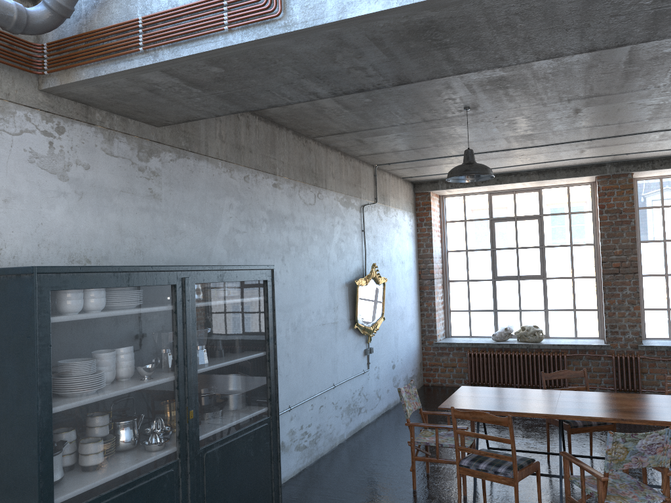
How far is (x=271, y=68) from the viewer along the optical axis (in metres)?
3.42

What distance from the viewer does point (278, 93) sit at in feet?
12.8

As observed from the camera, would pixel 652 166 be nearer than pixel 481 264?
Yes

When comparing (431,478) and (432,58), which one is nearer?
(432,58)

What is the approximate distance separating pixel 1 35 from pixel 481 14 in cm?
272

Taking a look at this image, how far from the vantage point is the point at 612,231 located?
388 inches

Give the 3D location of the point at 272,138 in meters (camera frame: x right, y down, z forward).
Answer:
(-0.68, -1.23, 6.32)

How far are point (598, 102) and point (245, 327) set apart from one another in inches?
172

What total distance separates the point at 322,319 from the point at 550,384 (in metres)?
5.15

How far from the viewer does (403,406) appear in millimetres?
5921

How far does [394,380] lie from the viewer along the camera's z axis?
9595 millimetres

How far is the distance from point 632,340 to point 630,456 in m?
6.20

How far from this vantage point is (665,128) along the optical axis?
740 centimetres

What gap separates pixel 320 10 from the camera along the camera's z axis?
2.85 meters

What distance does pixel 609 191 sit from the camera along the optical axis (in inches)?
389

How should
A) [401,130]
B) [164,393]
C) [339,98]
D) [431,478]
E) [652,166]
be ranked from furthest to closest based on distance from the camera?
[652,166] > [401,130] > [431,478] > [339,98] > [164,393]

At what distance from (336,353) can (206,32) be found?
517 cm

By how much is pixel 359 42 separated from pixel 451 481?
15.4ft

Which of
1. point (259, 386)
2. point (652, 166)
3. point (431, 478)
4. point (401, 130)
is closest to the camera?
point (259, 386)

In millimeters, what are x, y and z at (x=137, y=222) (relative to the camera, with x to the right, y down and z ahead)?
(-1495, -220, 4384)

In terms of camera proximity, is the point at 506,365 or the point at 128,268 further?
the point at 506,365

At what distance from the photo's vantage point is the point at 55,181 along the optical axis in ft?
12.3

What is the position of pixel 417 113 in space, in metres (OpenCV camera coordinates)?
(0.88, -1.49, 6.28)
